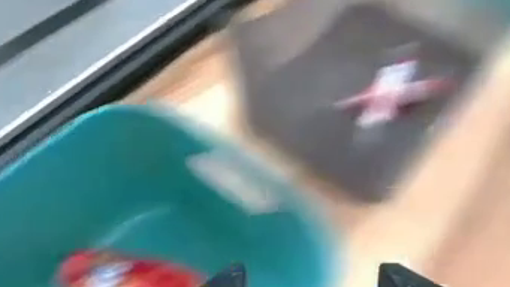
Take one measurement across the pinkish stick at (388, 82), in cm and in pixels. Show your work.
Actual size ~ 3.2 cm
Opposite edges: (381, 69), (402, 106)
Size in the image = sqrt((402 - 381)**2 + (106 - 69)**2) = 43 px
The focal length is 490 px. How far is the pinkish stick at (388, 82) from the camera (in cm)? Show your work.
Depth = focal length * actual size / size in the image = 490 * 3.2 / 43 = 36.5 cm
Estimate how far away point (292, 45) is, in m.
0.375
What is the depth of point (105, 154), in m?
0.249
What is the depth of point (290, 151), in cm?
32.3
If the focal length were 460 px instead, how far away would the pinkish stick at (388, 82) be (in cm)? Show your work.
Depth = focal length * actual size / size in the image = 460 * 3.2 / 43 = 34.2 cm
